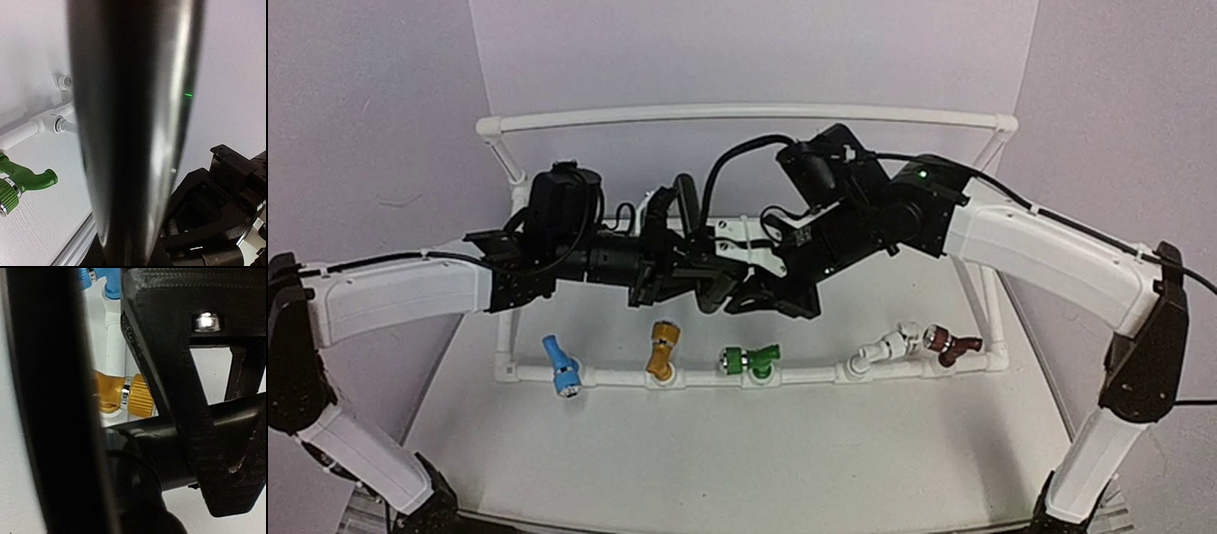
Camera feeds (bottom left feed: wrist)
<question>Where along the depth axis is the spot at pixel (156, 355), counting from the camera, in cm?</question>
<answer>7.0 centimeters.</answer>
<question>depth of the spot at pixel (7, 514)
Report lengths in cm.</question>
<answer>30.7 centimeters.</answer>
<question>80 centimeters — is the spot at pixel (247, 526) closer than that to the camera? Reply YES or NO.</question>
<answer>YES.</answer>
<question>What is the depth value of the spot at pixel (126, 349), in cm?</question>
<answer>40.9 centimeters.</answer>
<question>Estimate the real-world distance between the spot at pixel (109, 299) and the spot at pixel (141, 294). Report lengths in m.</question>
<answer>0.318 meters.</answer>
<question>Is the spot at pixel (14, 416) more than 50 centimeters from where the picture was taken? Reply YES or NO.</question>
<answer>NO.</answer>
